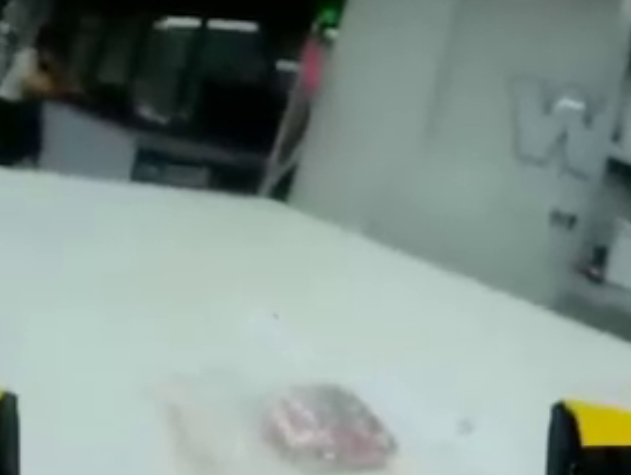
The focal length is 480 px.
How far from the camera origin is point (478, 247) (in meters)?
2.432

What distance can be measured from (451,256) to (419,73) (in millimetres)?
987

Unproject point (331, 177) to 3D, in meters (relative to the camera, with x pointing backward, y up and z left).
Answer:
(-2.679, 0.333, -0.091)

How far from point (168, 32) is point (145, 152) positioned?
6.432ft

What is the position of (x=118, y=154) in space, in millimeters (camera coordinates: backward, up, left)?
(-2095, 376, 918)

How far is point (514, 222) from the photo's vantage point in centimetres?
233.9

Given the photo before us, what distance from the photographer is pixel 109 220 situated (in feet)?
1.884

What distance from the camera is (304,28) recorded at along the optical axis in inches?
119.56

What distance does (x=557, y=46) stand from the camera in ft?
7.262

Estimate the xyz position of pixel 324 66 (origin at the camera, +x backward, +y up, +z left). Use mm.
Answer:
(-2675, 987, -64)

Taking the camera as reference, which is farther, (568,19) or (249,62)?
(249,62)

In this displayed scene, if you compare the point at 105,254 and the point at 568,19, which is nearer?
the point at 105,254

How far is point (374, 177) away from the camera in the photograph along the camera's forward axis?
2566 millimetres

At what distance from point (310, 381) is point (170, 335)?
0.109 meters

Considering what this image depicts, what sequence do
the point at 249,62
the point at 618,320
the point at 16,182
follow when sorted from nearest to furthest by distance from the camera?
the point at 16,182 < the point at 618,320 < the point at 249,62

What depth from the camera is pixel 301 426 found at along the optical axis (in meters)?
0.256

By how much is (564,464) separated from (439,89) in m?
2.577

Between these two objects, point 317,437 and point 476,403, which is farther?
point 476,403

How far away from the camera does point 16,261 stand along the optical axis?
0.358m

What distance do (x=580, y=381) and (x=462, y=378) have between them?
0.617 feet

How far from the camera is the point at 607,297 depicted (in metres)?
1.666

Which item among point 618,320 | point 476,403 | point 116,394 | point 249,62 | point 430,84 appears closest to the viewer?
point 116,394

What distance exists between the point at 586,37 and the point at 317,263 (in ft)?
7.621
